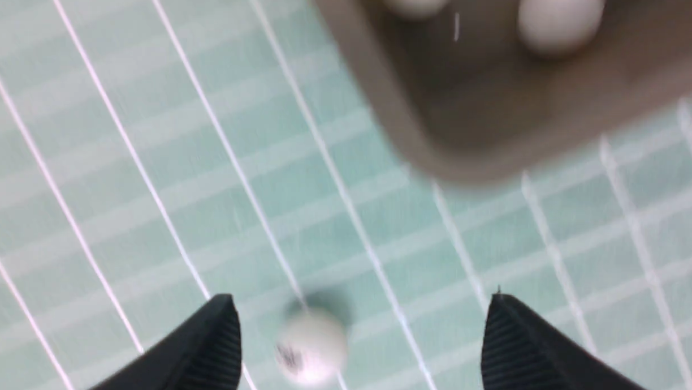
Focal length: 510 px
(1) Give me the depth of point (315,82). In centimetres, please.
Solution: It's 28.8 centimetres away.
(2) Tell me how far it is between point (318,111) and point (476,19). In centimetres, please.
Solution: About 10.1 centimetres apart.
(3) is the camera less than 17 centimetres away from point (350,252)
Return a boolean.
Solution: False
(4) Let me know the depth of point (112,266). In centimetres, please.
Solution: Looks like 29.0 centimetres.
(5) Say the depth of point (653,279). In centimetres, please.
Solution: Close to 30.2 centimetres.
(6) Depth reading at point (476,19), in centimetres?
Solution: It's roughly 28.5 centimetres from the lens.
